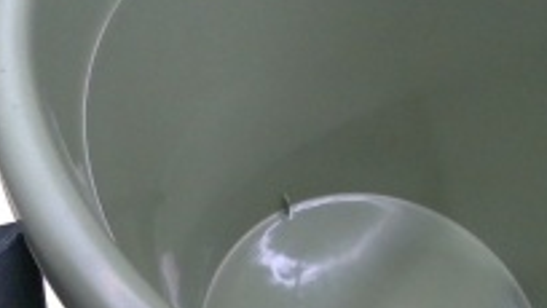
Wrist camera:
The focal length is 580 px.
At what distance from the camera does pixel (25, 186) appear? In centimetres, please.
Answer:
7.7
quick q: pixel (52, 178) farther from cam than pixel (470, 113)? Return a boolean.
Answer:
false
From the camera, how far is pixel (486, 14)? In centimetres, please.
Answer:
19.6
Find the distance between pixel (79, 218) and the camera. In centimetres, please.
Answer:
7.4
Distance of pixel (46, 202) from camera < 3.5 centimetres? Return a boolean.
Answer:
false
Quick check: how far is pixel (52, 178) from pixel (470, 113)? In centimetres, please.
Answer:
16.1
